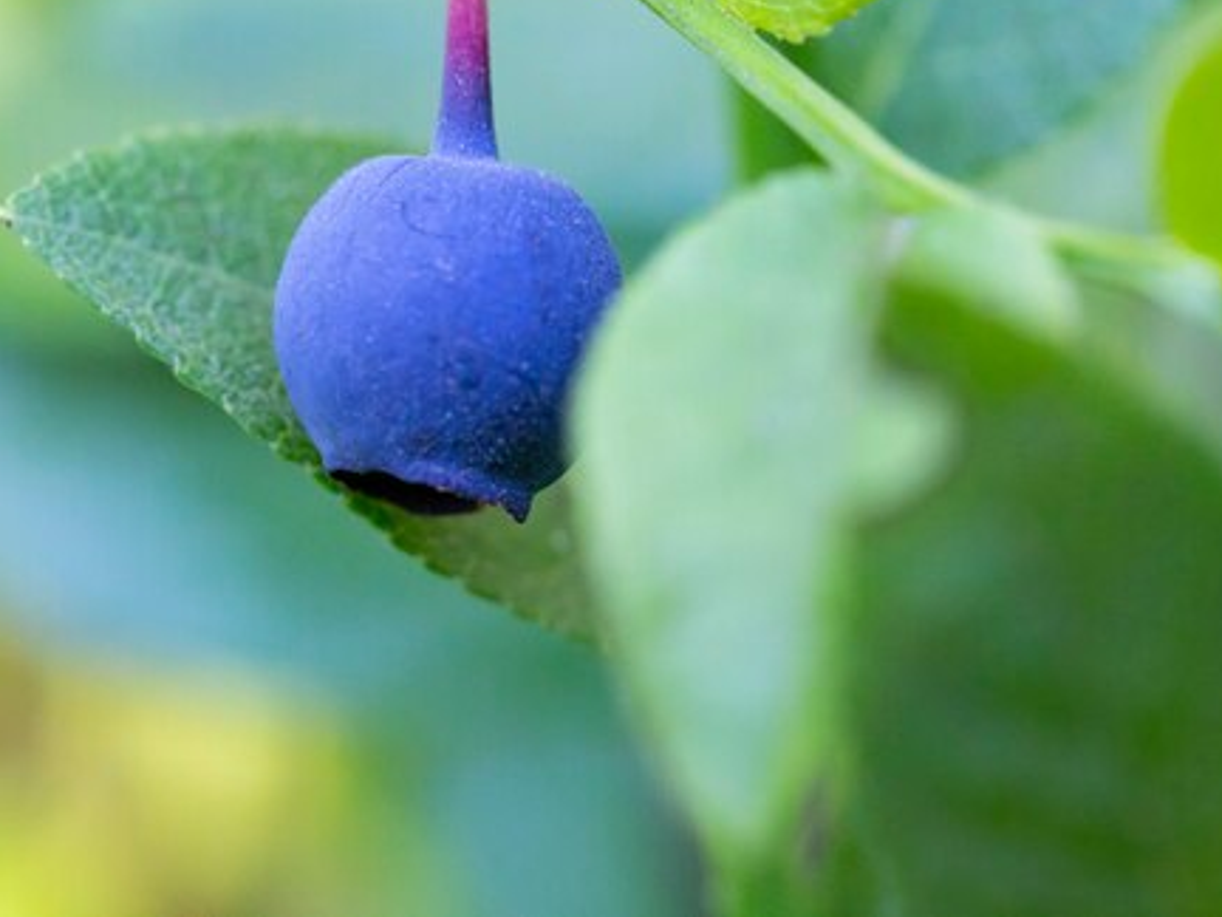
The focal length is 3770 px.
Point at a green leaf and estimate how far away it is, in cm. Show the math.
Pixel: (731, 491)
Opposite edges: (714, 853), (765, 185)
Apparent size = sqrt((765 - 714)**2 + (853 - 185)**2) = 670 px
Actual size ~ 1.3 cm
Depth = focal length * actual size / apparent size = 3770 * 1.3 / 670 = 7.3 cm
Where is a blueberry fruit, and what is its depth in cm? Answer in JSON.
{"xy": [442, 326], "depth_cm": 8.8}
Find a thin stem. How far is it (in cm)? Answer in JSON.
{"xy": [765, 58], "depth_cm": 9.4}
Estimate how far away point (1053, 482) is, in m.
0.094
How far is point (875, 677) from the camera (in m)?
0.094
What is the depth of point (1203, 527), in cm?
9.5
